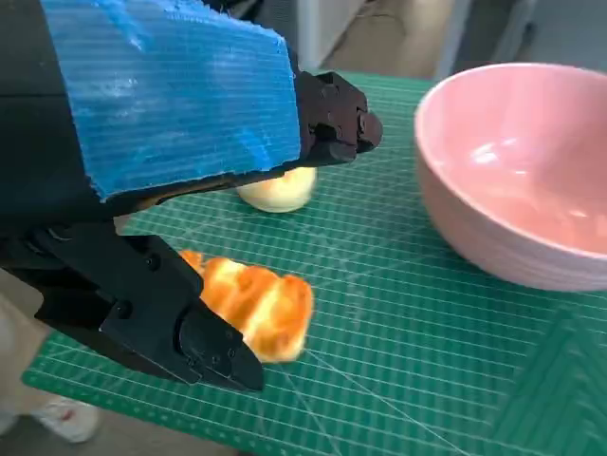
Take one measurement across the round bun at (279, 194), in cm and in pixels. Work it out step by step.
Real size ~ 6.0 cm
Edge pixels: (249, 204), (315, 183)
Size in the image = sqrt((315 - 249)**2 + (204 - 183)**2) = 69 px
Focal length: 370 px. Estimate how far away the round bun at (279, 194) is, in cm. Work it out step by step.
Depth = focal length * real size / size in the image = 370 * 6.0 / 69 = 32.2 cm
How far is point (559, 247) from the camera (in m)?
0.180
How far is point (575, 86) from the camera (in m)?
0.298
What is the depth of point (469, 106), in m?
0.318
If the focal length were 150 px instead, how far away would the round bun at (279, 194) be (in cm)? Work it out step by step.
Depth = focal length * real size / size in the image = 150 * 6.0 / 69 = 13.0 cm
